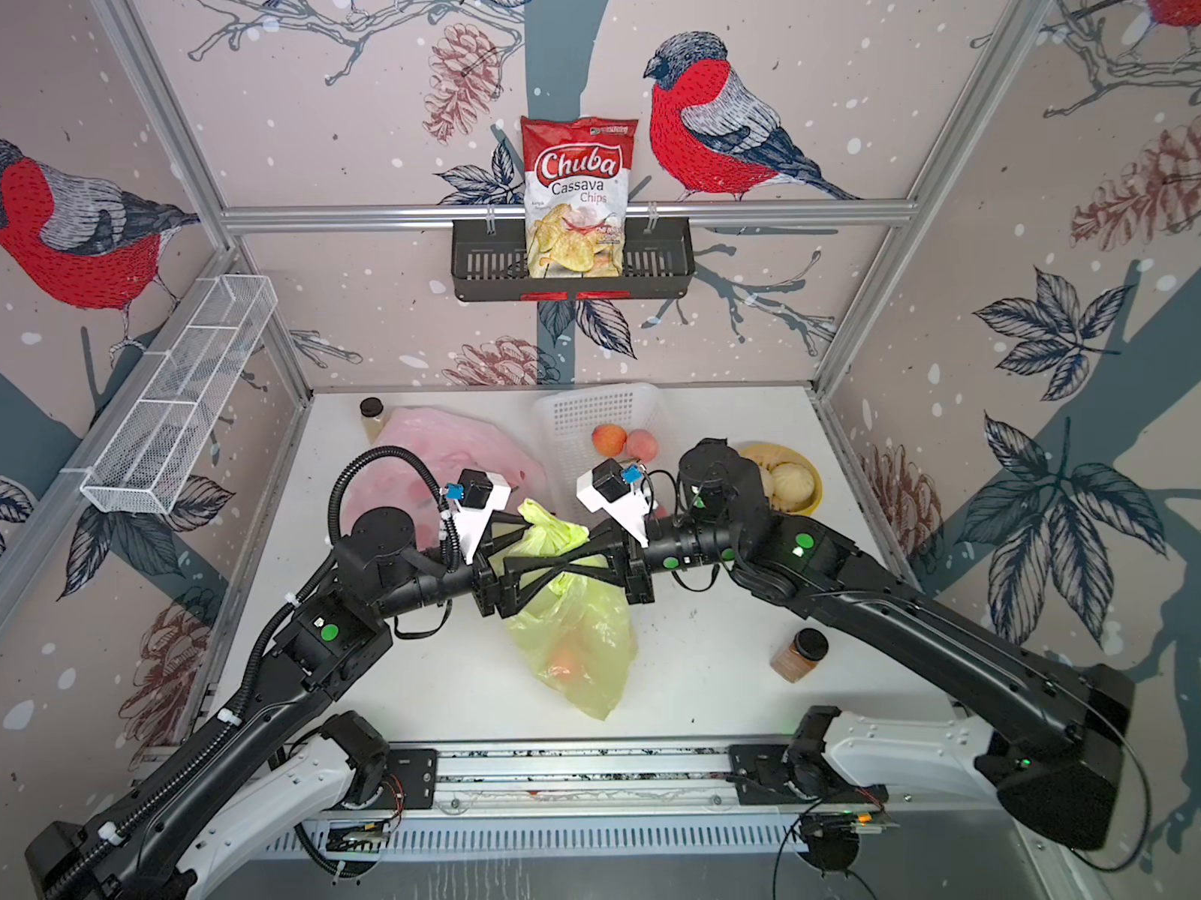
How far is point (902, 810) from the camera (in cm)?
73.1
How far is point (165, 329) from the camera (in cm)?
81.4
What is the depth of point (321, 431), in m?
1.173
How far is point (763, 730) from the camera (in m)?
0.808
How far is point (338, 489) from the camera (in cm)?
47.1
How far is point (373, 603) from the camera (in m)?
0.503
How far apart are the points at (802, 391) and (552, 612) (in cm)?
91.1
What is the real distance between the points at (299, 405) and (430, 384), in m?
0.312
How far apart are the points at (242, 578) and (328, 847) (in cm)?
48.3
